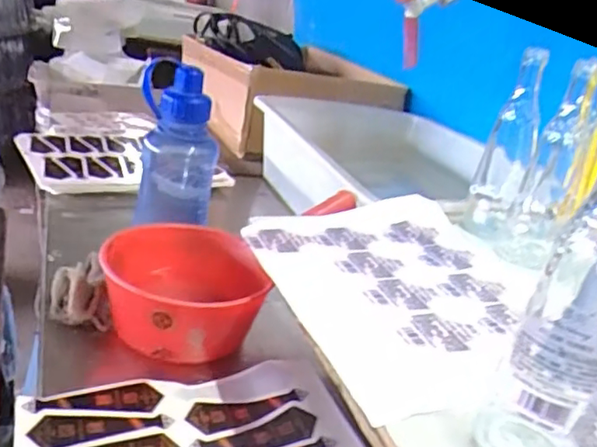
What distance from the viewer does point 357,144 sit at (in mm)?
1276

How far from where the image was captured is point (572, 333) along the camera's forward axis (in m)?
0.32

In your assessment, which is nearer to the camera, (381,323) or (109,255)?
(381,323)

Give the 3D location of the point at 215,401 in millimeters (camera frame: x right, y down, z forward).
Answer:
(-75, 162, 543)

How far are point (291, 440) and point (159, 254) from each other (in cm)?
27.5

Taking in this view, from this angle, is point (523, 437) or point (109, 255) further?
point (109, 255)

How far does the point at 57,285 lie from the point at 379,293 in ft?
1.03

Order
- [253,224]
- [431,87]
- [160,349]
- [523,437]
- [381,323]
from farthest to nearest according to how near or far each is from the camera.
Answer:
[431,87]
[253,224]
[160,349]
[381,323]
[523,437]

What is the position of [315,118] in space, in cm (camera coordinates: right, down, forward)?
(3.5, -22.0, 125.1)

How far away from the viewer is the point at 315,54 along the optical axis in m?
1.91

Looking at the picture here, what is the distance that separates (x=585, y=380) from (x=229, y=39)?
1706 mm

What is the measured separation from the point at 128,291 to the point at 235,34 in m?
1.44

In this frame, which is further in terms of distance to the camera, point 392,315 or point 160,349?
point 160,349

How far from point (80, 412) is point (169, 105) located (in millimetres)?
353

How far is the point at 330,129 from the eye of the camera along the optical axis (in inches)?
49.44

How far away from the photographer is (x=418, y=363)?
45.0cm

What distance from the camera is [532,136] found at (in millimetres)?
661

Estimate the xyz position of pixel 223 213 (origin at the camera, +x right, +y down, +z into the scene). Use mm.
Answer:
(-138, -19, 1103)

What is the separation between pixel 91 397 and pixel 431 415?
28.7 cm

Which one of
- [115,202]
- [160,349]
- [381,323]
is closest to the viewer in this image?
[381,323]

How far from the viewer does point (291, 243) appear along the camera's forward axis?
614mm

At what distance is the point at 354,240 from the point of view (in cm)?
64.9

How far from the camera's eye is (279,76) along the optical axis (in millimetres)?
1269
